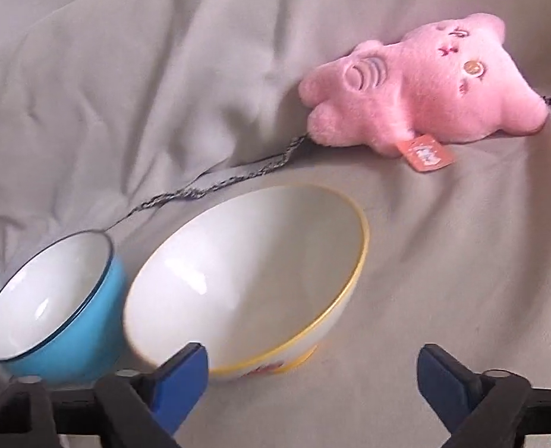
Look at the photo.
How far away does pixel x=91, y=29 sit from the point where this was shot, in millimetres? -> 452
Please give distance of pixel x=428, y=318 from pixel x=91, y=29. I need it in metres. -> 0.464
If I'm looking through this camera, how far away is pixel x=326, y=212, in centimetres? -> 27.4
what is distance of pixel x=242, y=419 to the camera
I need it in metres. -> 0.242
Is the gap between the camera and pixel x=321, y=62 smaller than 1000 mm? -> Yes.
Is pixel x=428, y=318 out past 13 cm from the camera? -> Yes.
